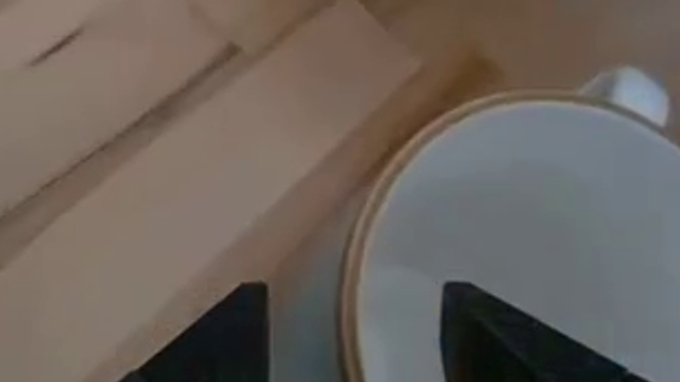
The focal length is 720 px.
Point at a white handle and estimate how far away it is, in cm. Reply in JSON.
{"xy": [641, 89], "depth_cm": 24.8}
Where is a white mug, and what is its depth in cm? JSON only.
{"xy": [543, 200], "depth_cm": 18.9}
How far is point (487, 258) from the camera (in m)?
0.195
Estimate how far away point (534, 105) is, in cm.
18.4
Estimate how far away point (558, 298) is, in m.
0.194
